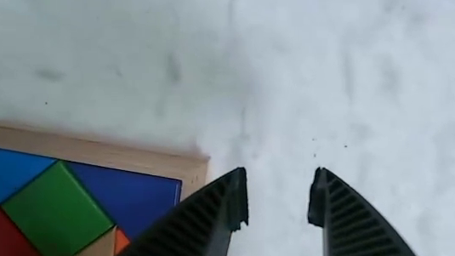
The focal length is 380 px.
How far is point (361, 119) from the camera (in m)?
0.169
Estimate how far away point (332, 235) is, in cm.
10.1
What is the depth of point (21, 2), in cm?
15.9
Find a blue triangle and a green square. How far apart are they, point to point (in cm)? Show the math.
Blue triangle: at (135, 198), depth ≈ 16.5 cm
Green square: at (54, 211), depth ≈ 16.4 cm
Difference in the image plane ≈ 3.5 cm
Depth difference = 16.5 - 16.4 = 0.1 cm
Straight-line distance = sqrt(difference in the image plane^2 + depth difference^2) = sqrt(3.5^2 + 0.1^2) = 3.5 cm
